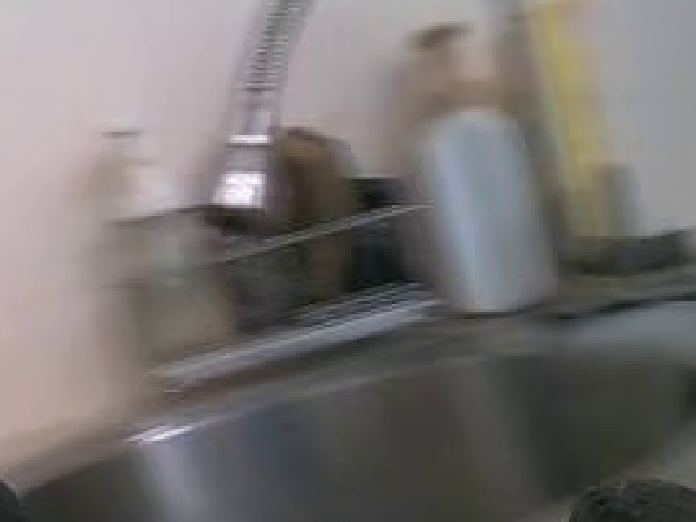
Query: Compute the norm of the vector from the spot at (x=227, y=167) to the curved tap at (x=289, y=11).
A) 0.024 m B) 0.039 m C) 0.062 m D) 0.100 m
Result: D) 0.100 m
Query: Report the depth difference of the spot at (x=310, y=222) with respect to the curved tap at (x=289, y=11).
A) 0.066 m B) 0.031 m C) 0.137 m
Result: C) 0.137 m
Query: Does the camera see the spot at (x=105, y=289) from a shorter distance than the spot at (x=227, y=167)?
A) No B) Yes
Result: A) No
